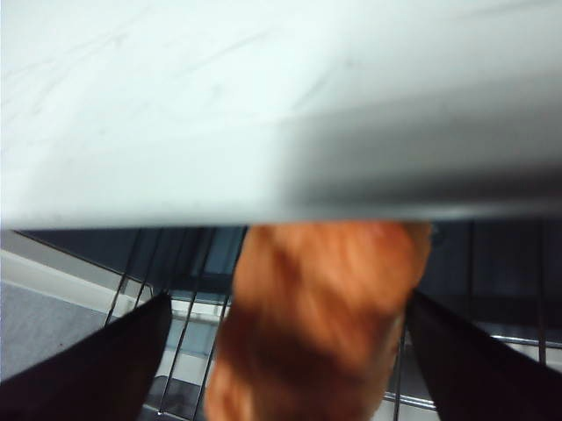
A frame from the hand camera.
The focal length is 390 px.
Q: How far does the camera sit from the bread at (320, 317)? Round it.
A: 9cm.
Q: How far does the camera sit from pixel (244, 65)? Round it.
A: 7cm.
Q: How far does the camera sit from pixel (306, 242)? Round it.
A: 10cm.
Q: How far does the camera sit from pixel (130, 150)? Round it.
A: 7cm.
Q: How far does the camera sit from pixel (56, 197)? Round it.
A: 8cm.
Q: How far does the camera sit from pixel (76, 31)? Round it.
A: 12cm.
